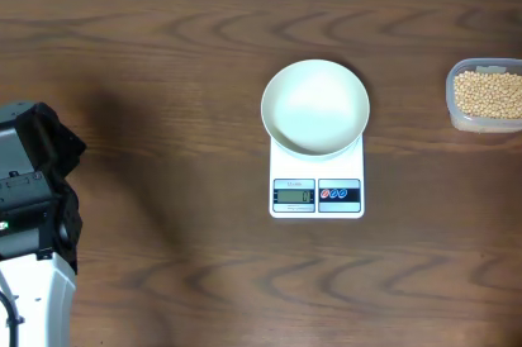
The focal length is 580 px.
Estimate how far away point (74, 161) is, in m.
0.683
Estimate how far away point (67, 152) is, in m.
0.675
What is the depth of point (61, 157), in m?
0.673
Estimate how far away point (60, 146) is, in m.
0.668
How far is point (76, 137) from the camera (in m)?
0.695
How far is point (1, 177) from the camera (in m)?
0.535
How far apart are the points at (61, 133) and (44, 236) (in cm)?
22.1
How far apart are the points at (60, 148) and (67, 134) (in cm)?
2.7
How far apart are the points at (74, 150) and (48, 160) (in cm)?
13.8
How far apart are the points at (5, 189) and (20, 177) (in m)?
0.019
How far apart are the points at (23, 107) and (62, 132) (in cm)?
13.4
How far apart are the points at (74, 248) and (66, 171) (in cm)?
16.5
